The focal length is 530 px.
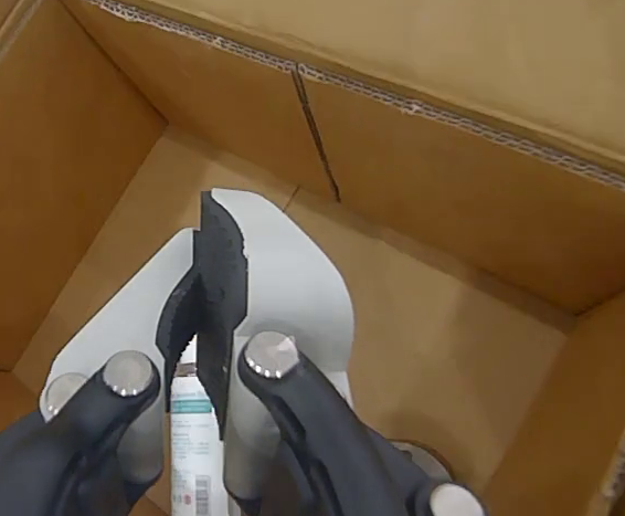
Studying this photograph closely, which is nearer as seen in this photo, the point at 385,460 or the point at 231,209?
the point at 385,460

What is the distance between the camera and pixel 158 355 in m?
0.092

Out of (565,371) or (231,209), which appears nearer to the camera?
(231,209)

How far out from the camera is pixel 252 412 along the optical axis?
0.085m

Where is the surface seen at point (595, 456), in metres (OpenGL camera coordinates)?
(0.087, -0.062, -0.180)

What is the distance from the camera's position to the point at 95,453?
7.5 cm

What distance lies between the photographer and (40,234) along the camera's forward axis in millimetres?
315

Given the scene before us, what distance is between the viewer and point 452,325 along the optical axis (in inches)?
12.45

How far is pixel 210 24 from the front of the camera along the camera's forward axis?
0.662 ft

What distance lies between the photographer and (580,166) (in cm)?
17.0

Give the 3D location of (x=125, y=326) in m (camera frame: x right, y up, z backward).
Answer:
(-0.035, -0.013, -0.095)

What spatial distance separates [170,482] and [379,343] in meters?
0.142

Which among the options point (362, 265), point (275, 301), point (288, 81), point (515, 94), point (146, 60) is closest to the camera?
point (275, 301)

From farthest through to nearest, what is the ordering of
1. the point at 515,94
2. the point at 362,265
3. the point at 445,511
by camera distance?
the point at 362,265 → the point at 515,94 → the point at 445,511

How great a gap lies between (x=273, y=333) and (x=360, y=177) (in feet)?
0.639

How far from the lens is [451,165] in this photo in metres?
0.209

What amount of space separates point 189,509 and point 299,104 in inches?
8.45

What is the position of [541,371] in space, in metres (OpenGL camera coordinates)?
(0.119, -0.059, -0.303)

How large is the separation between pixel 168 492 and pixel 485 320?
0.212 m

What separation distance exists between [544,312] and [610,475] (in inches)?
6.08

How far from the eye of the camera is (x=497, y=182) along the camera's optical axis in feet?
0.669

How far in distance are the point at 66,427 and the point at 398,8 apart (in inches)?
6.14

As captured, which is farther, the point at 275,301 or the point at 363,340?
the point at 363,340
